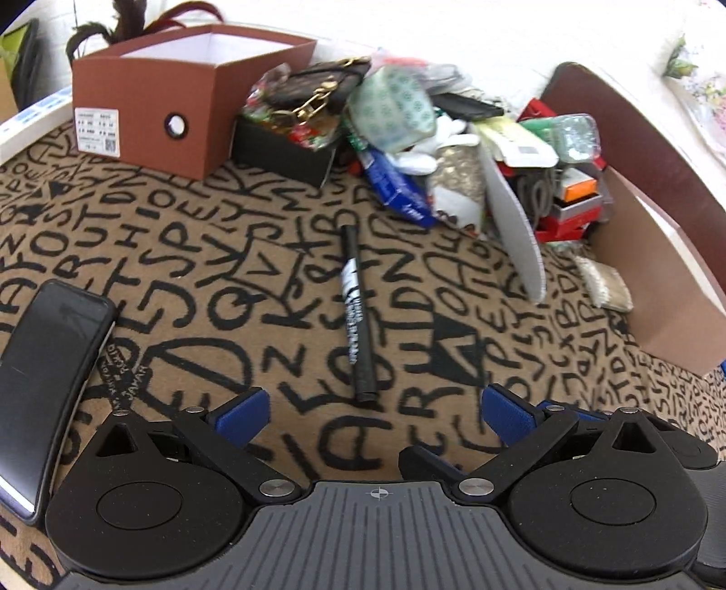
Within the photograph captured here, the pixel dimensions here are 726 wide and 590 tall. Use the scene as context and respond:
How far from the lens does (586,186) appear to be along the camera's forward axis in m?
0.35

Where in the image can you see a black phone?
[43, 377]

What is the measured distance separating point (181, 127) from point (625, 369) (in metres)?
0.50

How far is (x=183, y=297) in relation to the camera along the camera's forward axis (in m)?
0.19

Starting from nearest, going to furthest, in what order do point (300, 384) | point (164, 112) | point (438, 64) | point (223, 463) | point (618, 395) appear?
point (223, 463)
point (300, 384)
point (164, 112)
point (618, 395)
point (438, 64)

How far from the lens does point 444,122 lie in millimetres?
331

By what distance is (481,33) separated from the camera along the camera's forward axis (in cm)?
36.0

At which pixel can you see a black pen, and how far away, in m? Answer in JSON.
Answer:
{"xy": [356, 313], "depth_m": 0.209}

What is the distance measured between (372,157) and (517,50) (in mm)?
325

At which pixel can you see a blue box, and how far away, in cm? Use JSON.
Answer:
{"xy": [399, 186], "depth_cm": 29.1}

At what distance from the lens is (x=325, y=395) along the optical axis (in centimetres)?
17.9

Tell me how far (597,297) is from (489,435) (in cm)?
26.5

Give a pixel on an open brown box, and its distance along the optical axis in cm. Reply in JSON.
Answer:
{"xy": [181, 100], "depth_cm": 20.0}

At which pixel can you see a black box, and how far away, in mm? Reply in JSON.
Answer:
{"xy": [284, 150], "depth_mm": 279}

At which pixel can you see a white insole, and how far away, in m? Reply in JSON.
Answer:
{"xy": [517, 227], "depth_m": 0.292}

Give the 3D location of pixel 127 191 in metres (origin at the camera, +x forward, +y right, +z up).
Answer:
(0.221, -0.214, 0.100)

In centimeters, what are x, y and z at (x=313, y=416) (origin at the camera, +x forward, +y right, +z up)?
(17.0, -3.3, -5.7)

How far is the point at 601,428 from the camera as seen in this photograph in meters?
0.08

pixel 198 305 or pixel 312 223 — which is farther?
pixel 312 223

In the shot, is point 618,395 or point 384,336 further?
point 618,395

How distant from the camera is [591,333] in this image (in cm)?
31.6

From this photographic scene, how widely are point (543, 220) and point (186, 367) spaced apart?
38.9 cm

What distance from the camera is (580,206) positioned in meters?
0.35
